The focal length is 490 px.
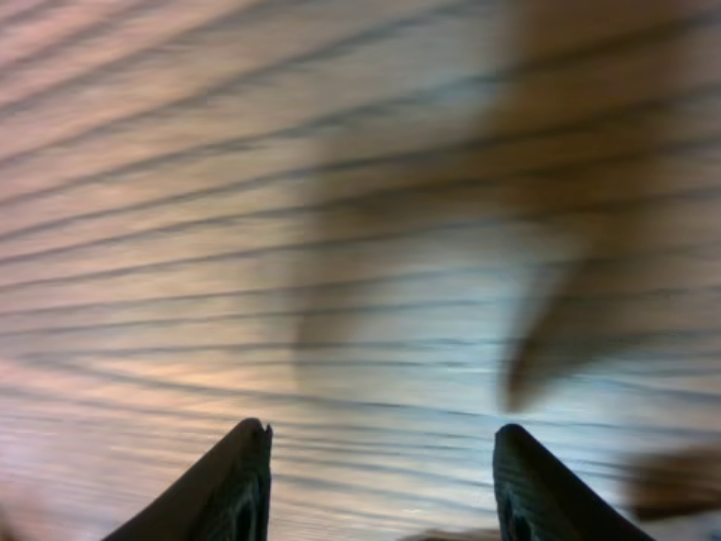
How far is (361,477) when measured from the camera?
4.98 inches

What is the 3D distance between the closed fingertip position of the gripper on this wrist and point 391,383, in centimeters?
1.6

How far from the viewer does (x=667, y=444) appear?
93 mm

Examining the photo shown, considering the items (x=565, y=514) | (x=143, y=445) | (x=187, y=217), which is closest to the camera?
(x=565, y=514)

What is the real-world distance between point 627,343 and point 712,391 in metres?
0.019

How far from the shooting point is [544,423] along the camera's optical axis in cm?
10.0

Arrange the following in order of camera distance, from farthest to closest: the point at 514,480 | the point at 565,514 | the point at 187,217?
the point at 187,217, the point at 514,480, the point at 565,514

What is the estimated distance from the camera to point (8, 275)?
12.8 centimetres

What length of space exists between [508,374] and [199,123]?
0.250 ft

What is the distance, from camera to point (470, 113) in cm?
7.5

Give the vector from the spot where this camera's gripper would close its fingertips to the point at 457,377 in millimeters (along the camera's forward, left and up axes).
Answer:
(6, -14, 12)

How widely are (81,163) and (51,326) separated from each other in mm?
53

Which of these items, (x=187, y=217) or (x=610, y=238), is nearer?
(x=610, y=238)

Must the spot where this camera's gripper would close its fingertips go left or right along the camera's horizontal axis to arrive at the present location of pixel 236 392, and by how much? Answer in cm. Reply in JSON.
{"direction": "left", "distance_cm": 3.7}

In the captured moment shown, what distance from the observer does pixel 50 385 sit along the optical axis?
147 mm

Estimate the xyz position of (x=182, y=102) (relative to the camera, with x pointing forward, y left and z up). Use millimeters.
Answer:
(89, 32, 30)

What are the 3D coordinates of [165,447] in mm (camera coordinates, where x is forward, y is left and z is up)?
(146, 56, -51)

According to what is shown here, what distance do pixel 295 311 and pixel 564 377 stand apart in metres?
0.057

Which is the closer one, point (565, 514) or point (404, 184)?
point (565, 514)

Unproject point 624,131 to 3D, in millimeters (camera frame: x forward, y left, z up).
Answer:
(69, -39, 21)

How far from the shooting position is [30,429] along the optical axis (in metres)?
0.164

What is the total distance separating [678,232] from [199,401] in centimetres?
11.6

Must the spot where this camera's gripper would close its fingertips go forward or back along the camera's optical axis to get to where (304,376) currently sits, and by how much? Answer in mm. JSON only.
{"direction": "forward", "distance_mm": 19}

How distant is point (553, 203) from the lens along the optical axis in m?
0.077

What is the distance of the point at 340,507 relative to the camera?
0.136 m

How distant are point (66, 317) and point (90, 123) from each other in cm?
5.6

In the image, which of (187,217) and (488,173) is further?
(187,217)
